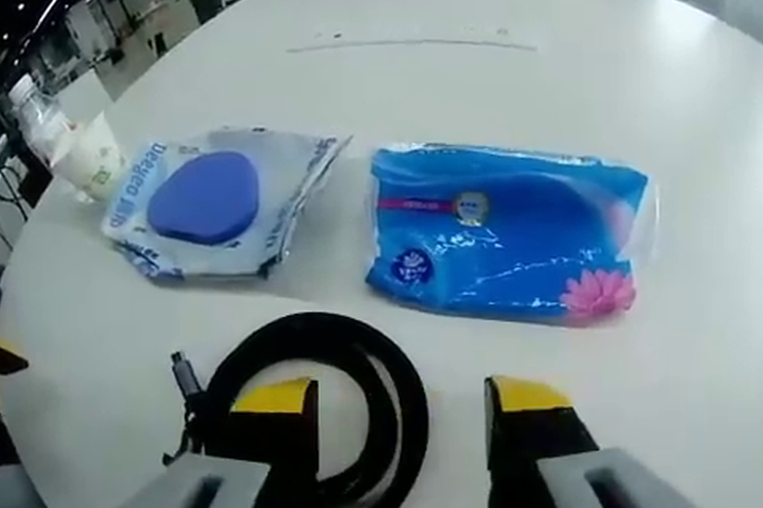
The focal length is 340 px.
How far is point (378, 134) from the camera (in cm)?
23.3
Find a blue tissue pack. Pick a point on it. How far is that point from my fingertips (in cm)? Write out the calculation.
Where the fingertips would meet: pixel (430, 378), depth ≈ 12.8 cm
Blue tissue pack: pixel (485, 231), depth ≈ 15.5 cm
Ahead = object depth - fingertip depth = 15.5 - 12.8 = 2.7 cm
Right of the fingertips ≈ 2.7 cm
Down from the fingertips ≈ -5.9 cm
Distance = √(ahead² + right² + down²) = √(2.7² + 2.7² + (-5.9)²) = 7.0 cm
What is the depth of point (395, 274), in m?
0.156
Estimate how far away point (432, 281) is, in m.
0.153
